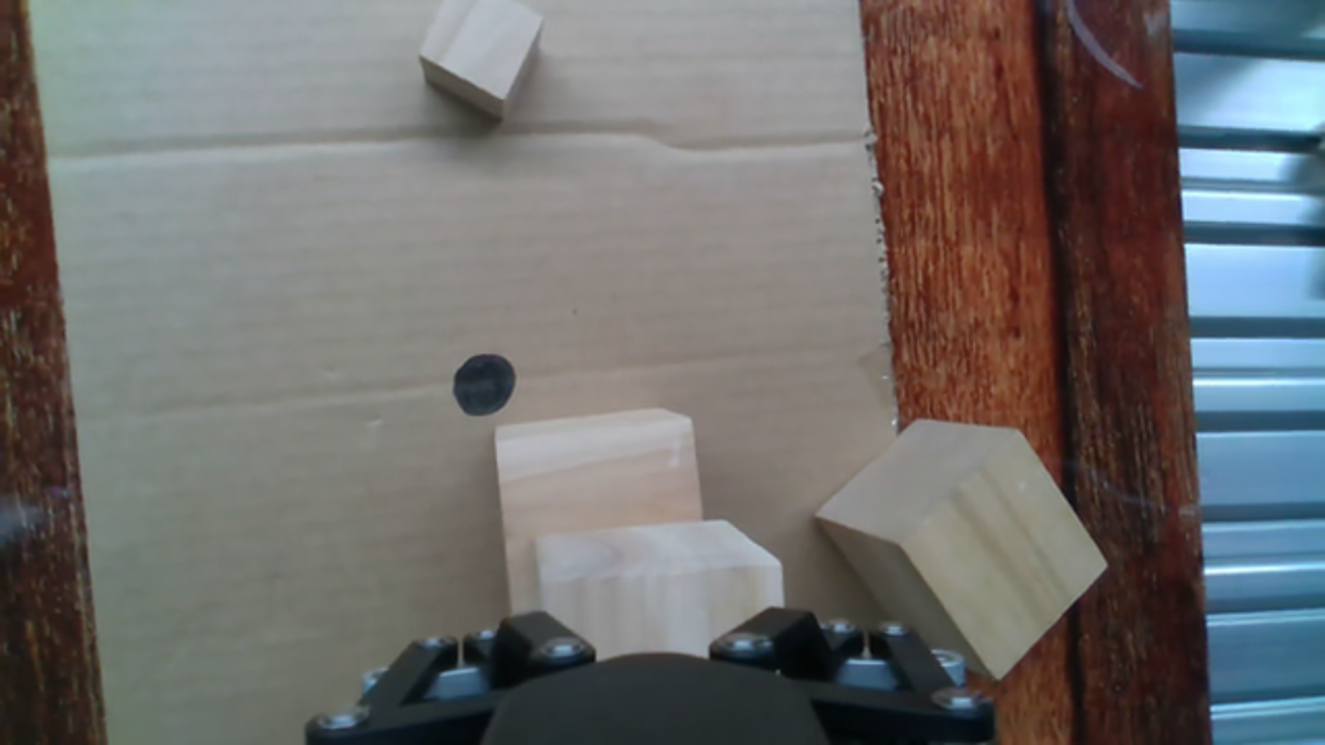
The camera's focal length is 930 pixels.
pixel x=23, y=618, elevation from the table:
0 mm
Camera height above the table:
347 mm
